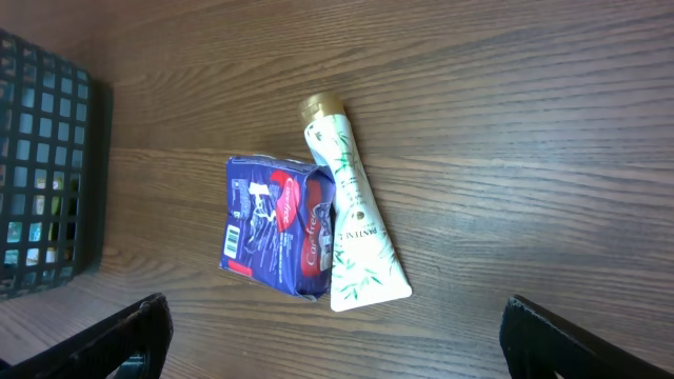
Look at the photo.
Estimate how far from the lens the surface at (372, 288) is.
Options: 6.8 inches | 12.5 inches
12.5 inches
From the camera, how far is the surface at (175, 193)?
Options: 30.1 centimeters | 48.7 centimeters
48.7 centimeters
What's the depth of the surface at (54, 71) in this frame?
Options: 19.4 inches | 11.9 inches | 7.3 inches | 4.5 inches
19.4 inches
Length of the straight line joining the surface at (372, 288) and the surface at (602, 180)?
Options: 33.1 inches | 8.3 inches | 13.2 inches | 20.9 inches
8.3 inches
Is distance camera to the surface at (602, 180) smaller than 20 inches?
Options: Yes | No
Yes
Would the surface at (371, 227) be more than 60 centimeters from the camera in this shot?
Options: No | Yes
No
